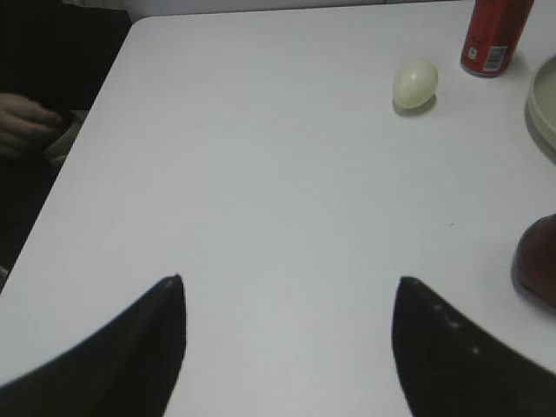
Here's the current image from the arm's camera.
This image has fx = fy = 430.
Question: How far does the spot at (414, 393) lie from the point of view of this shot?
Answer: Around 10.5 centimeters.

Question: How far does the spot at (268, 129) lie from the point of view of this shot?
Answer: Around 44.9 centimeters.

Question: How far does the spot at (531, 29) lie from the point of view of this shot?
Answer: Around 49.1 centimeters.

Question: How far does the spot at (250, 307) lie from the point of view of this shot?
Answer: Around 33.7 centimeters.

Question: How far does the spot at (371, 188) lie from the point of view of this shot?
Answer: Around 38.9 centimeters.

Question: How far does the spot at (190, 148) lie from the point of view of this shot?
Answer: Around 44.6 centimeters.

